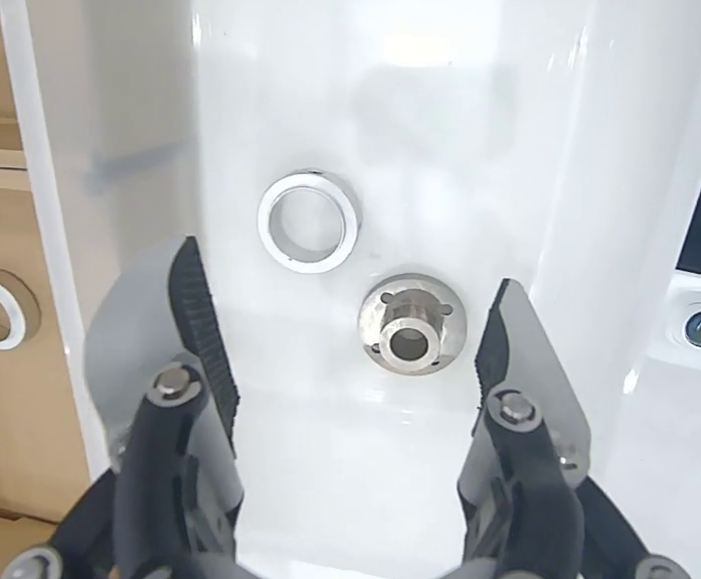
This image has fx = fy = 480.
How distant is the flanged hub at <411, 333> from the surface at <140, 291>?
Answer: Roughly 14.8 centimeters.
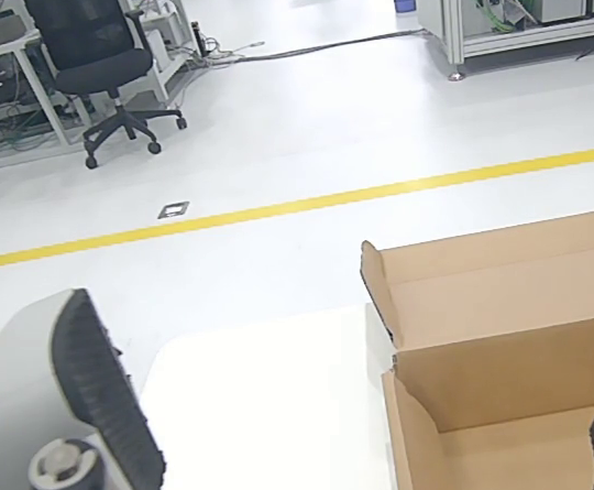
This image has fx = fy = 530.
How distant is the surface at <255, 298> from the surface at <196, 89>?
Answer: Roughly 251.5 centimeters.
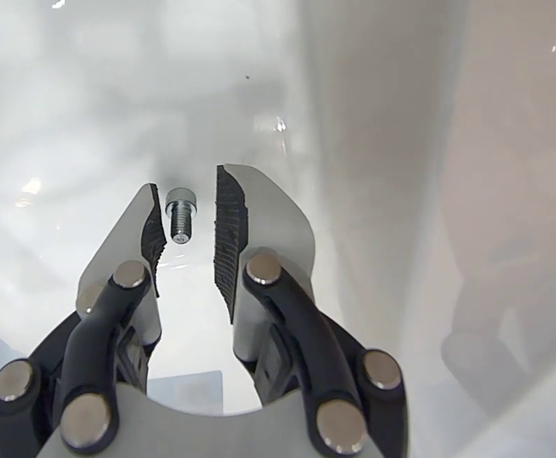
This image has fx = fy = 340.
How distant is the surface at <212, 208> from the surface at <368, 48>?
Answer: Roughly 8.3 centimeters.
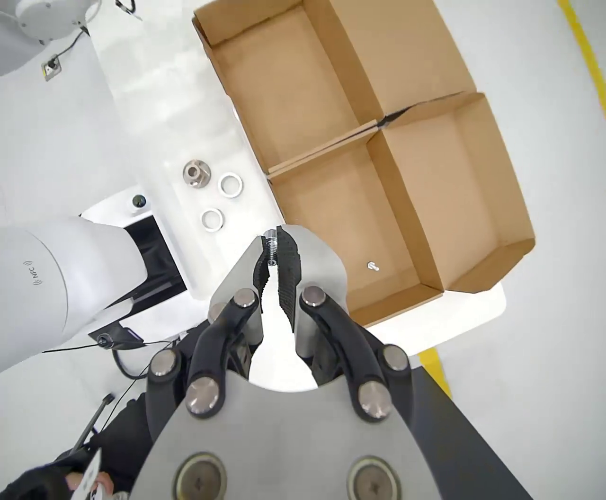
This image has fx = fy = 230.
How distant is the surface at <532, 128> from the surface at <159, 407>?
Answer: Roughly 173.6 centimeters.
